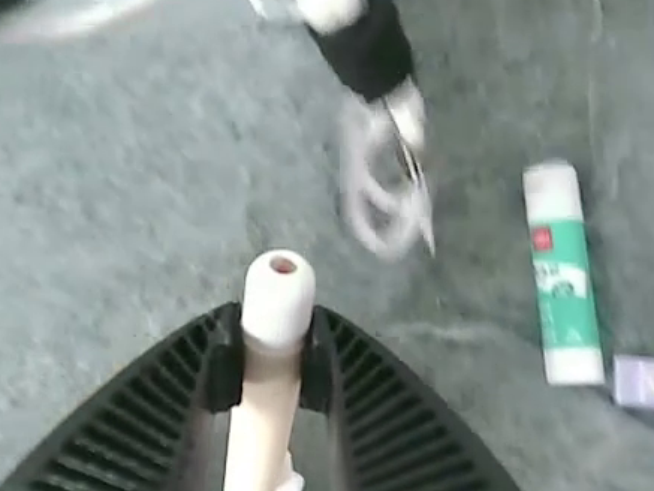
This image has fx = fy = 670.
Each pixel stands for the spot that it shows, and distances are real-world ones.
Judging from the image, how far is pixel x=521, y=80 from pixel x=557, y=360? Approx. 11.8 cm.
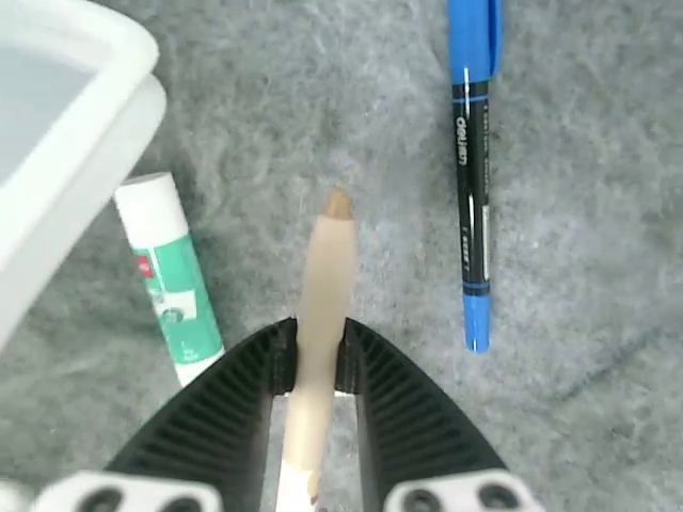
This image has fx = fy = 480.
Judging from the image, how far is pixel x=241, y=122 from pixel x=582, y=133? Approx. 11.6 cm.
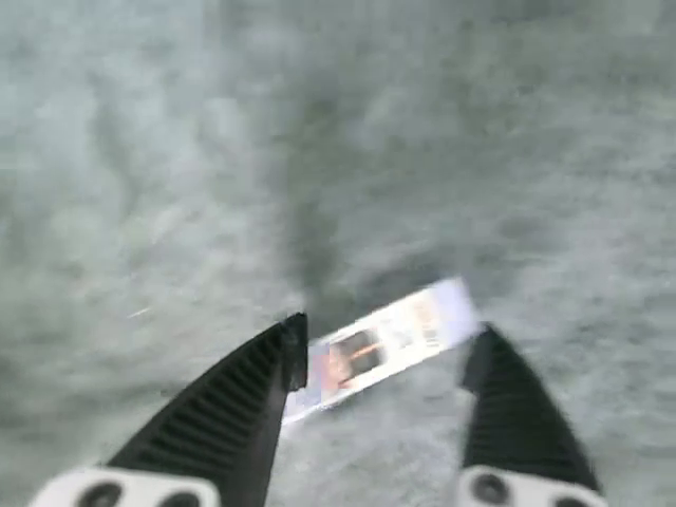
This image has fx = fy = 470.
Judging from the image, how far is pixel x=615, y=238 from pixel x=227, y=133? Approx. 10.2 cm.
